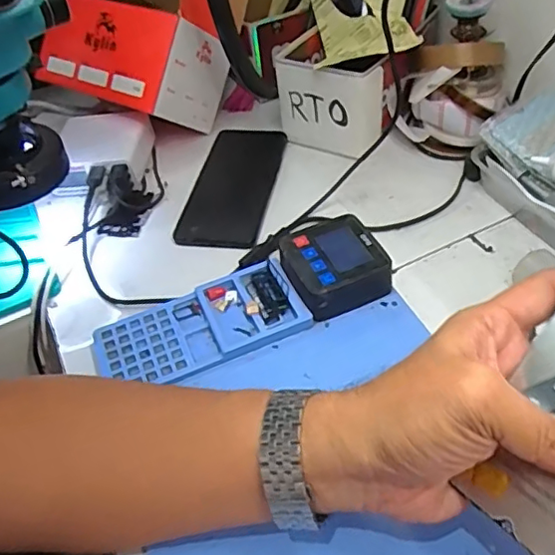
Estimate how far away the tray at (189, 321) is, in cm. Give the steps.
Opposite edges: (97, 372), (295, 290)
Physical size parallel to the image plane ≈ 15.6 cm
Size in pixels = √((295 - 97)² + (372 - 290)²) = 214 px
Focal length ≈ 580 px
Distance from the camera = focal length · physical size / size in pixels = 580 · 15.6 / 214 = 42.3 cm
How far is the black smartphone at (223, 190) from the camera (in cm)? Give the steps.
Opposite edges: (249, 130), (211, 247)
Physical size parallel to the image plane ≈ 11.7 cm
Size in pixels = √((249 - 211)² + (247 - 130)²) = 123 px
Distance from the camera = focal length · physical size / size in pixels = 580 · 11.7 / 123 = 55.2 cm
